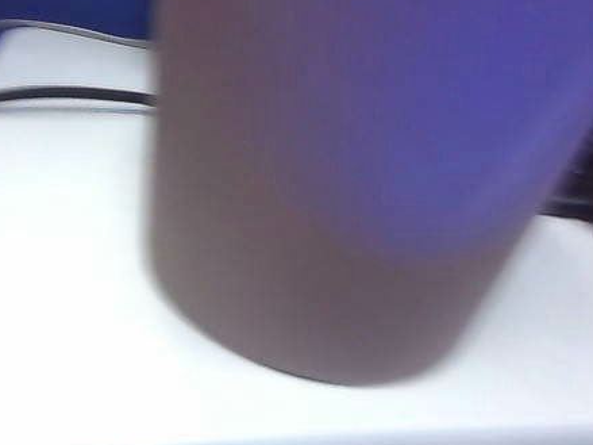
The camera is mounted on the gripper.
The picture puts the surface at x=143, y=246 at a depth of 295 millimetres.
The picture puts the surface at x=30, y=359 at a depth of 220 millimetres.
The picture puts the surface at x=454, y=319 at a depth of 250 millimetres.
